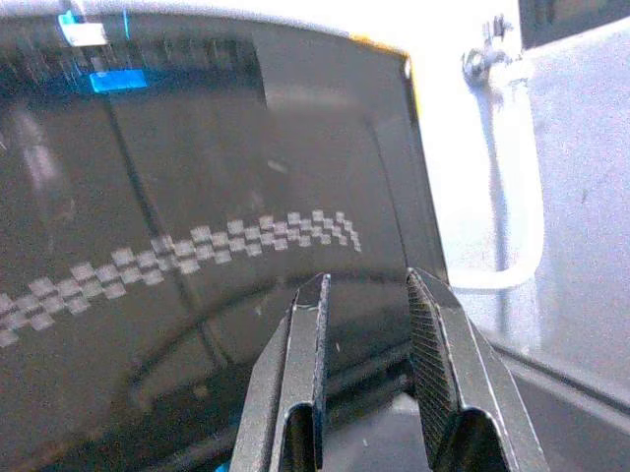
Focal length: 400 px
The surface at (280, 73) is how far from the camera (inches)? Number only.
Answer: 11.1
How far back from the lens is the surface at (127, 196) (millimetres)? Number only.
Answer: 243
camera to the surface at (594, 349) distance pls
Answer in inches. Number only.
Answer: 25.0
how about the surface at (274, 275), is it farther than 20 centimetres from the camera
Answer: Yes
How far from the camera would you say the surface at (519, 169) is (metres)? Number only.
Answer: 0.534
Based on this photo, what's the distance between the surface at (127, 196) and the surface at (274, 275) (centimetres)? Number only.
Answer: 11.2
